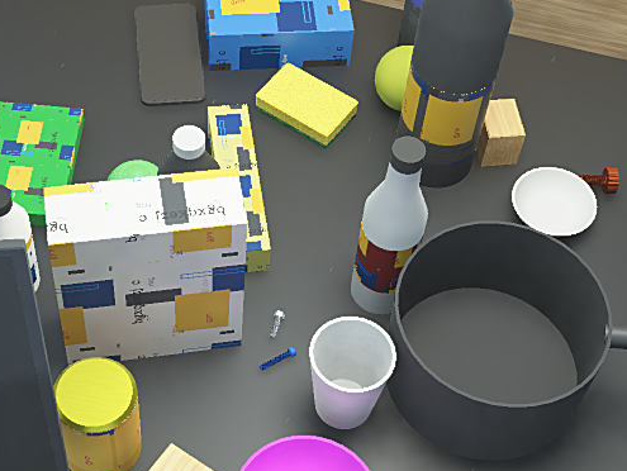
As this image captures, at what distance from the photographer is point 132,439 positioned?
1.17 meters

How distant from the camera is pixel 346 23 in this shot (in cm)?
147.2

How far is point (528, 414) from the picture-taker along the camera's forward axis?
45.72 inches

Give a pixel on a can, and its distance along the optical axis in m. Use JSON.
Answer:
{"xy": [99, 418], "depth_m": 1.116}

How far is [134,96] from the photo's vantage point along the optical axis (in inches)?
57.75

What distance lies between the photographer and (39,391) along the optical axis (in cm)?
95.6

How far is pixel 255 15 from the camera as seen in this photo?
1.47m

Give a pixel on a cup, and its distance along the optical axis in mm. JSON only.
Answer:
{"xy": [350, 366], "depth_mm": 1259}

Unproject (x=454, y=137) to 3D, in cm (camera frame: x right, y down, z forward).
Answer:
(14.5, -10.2, 135.2)

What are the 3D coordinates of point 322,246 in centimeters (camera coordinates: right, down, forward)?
(0.9, 1.1, 136.8)

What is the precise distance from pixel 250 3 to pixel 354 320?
45.2 cm

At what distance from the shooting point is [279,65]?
1501 millimetres

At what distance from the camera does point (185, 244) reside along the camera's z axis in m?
1.13

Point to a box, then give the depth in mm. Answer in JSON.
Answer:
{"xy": [278, 19], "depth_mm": 1468}
